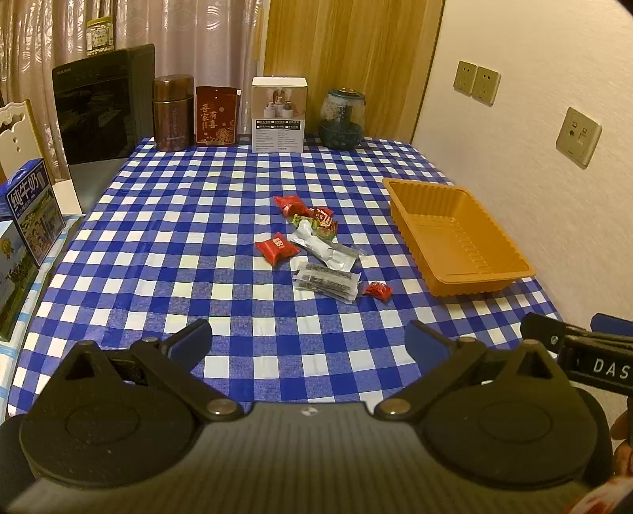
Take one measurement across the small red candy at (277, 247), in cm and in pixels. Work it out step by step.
Physical span ≈ 3.5 cm
Endpoints: (272, 238), (284, 259)
Span in the image = √((284 − 272)² + (259 − 238)²) = 24 px
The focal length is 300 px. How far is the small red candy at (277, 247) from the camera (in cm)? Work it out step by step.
Depth = focal length × physical span ÷ span in the image = 300 × 3.5 ÷ 24 = 43.8 cm
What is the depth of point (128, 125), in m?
0.779
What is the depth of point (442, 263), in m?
0.473
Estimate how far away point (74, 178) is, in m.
0.822
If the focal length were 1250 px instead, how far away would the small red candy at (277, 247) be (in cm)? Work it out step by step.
Depth = focal length × physical span ÷ span in the image = 1250 × 3.5 ÷ 24 = 182.3 cm
